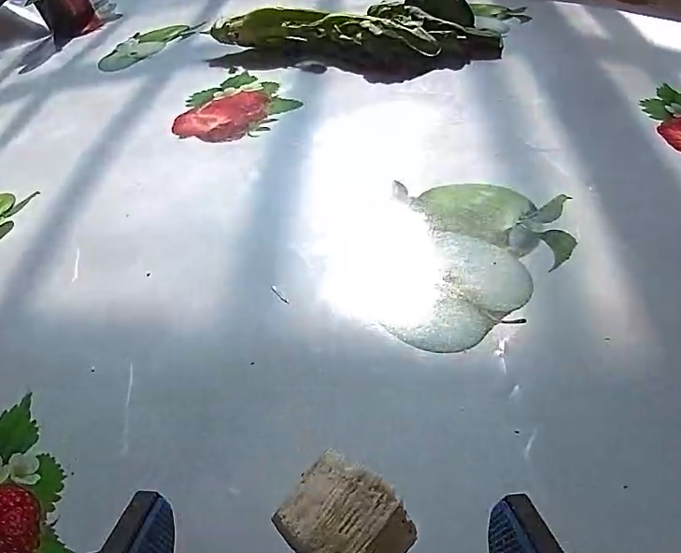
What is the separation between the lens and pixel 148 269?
220 millimetres

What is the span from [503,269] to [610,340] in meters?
0.05

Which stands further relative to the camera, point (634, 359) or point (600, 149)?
point (600, 149)

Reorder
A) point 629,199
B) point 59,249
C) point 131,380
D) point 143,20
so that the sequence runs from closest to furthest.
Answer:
1. point 131,380
2. point 629,199
3. point 59,249
4. point 143,20

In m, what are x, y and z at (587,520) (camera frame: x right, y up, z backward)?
(0.064, -0.061, -0.128)

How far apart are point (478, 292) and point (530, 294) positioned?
18 millimetres

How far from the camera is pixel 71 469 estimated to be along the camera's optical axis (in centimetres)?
15.8

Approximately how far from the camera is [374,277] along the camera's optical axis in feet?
0.66

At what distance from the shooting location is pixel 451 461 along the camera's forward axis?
0.480ft

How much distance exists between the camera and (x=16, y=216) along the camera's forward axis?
271mm

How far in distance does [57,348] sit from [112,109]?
207 millimetres

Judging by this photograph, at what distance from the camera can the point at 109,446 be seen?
16.2 cm

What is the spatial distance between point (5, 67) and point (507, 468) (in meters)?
0.61

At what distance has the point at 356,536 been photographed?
0.11 metres

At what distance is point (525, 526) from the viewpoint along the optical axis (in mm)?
97

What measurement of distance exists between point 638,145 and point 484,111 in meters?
0.08

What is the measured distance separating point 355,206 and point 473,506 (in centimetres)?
13.0

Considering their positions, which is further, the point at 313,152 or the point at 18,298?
the point at 313,152

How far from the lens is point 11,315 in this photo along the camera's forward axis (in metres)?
0.21

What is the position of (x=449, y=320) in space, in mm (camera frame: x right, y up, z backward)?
(35, -14, -182)

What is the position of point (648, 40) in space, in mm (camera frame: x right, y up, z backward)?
(217, 175, -343)

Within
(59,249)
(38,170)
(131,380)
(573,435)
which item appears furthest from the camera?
(38,170)

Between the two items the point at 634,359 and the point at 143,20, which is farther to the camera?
the point at 143,20
